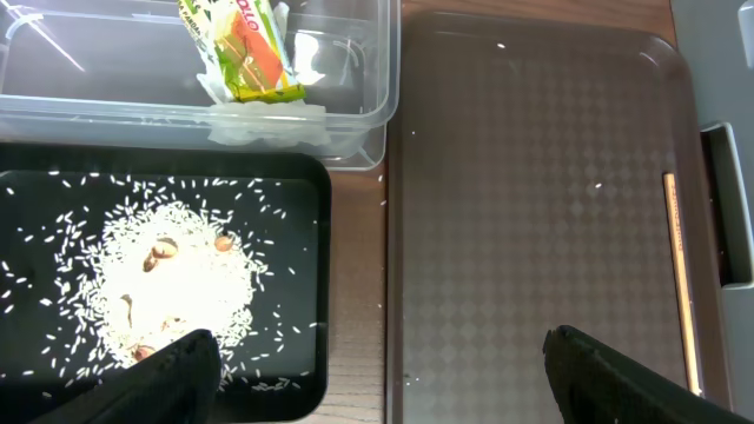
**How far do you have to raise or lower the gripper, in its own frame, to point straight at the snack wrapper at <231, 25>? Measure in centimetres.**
It's 7.3 cm up.

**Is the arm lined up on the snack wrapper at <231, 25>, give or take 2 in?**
nope

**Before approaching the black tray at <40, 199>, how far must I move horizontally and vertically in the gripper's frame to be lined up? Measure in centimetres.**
The gripper should go 26.2 cm to the left and 4.8 cm down.

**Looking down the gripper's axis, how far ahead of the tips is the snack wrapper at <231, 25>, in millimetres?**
209 mm forward.

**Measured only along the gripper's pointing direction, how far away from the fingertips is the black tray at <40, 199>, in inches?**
I'd say 7.7 in.

